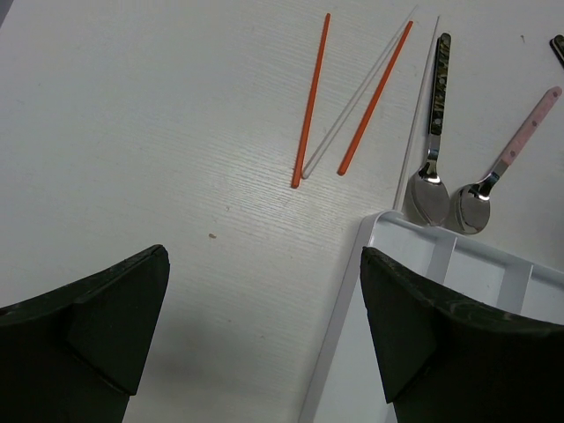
fingertip-to-pink-handled spoon at (472, 197) distance ... 11.0 inches
approach-axis distance from the gripper tips to the thin white stick at (344, 116) ... 8.6 inches
gripper lateral delta to the tray at (345, 392) ... 2.8 inches to the right
sideways offset of the thin white stick at (344, 116) from fingertips ... 2.9 inches to the right
